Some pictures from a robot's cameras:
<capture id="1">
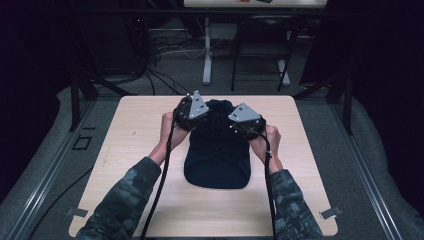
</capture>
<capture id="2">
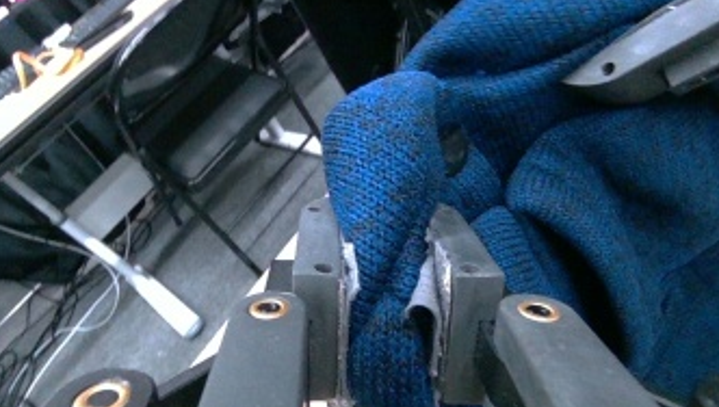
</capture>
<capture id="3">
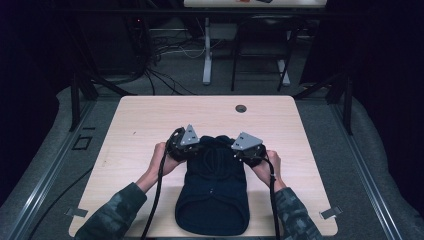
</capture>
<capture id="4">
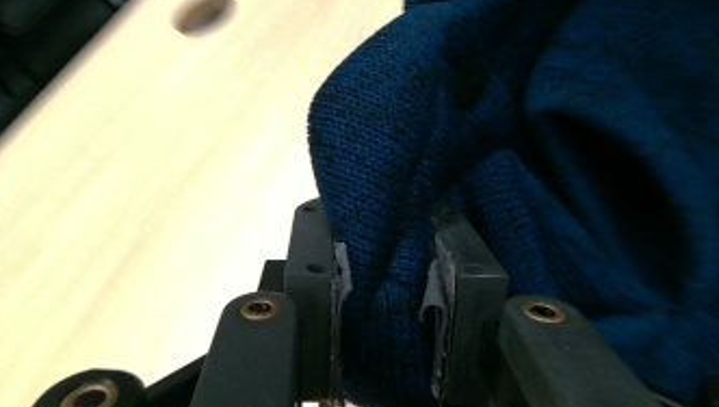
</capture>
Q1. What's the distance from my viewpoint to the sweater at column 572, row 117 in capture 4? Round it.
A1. 4 in

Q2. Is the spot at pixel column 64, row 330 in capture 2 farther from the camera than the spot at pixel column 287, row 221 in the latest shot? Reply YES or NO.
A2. YES

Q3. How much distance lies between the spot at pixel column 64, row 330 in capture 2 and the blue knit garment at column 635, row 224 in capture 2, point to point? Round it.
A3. 82 in

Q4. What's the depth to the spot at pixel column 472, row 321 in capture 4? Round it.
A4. 3 in

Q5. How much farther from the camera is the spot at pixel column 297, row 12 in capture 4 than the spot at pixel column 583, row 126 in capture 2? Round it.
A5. 9 in

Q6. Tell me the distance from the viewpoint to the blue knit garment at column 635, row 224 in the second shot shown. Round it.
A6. 5 in

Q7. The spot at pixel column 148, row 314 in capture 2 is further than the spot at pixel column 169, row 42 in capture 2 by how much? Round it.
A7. 23 in

